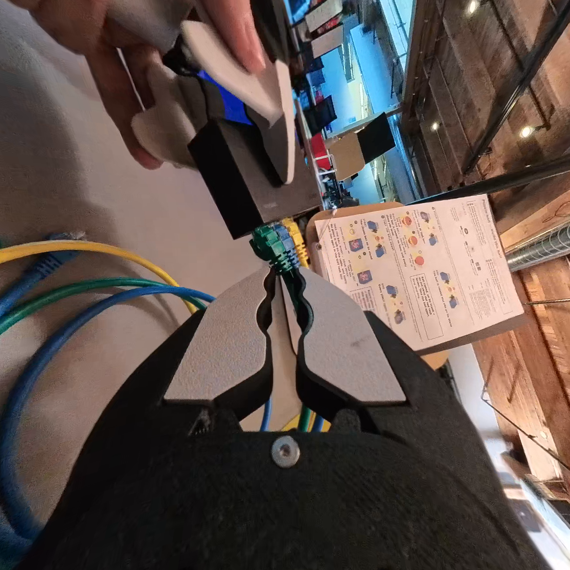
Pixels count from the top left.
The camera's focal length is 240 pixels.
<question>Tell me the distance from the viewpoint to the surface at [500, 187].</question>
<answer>Depth: 74.8 cm.</answer>
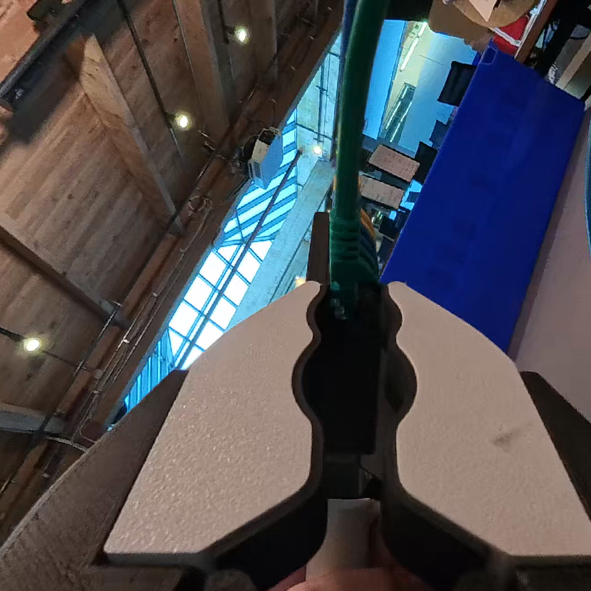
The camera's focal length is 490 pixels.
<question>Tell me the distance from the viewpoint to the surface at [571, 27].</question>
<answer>Depth: 164.1 cm.</answer>
